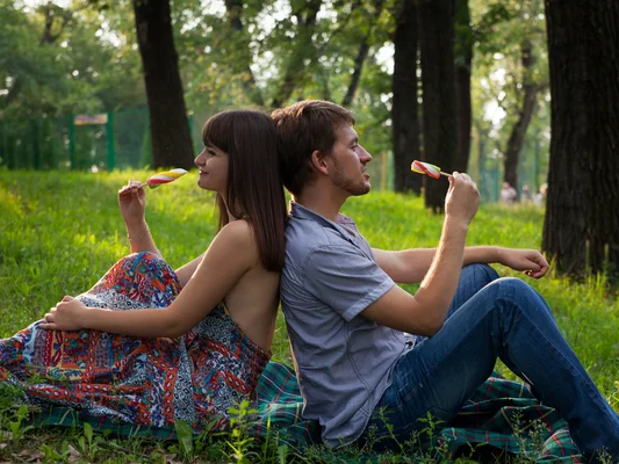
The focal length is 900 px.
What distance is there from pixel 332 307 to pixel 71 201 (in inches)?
278

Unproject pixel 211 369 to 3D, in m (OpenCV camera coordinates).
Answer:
(-0.37, 0.52, 3.39)

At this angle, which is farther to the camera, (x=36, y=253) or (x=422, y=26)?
(x=422, y=26)

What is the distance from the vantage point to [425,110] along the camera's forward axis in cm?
1275

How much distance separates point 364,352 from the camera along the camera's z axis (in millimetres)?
3317

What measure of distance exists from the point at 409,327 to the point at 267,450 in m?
0.71

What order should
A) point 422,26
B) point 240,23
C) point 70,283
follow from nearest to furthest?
1. point 70,283
2. point 422,26
3. point 240,23

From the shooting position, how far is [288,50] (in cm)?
2022

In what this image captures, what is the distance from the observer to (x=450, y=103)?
1244 centimetres

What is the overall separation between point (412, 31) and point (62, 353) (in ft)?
46.9

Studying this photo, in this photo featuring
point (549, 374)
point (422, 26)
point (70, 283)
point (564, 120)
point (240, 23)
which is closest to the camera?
point (549, 374)

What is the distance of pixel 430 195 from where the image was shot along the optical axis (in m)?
12.6

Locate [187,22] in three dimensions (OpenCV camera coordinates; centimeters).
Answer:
(-380, -653, 2804)

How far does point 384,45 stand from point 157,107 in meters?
7.85

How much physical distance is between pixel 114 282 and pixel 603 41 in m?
5.20

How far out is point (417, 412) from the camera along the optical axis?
3.27 metres

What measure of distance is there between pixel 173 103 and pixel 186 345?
10886 millimetres

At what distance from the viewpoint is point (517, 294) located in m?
3.15

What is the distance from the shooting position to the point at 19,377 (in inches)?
135

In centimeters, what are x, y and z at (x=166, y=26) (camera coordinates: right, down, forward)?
(-222, -320, 1400)

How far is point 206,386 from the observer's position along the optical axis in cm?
338

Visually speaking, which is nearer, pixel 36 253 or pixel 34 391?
pixel 34 391
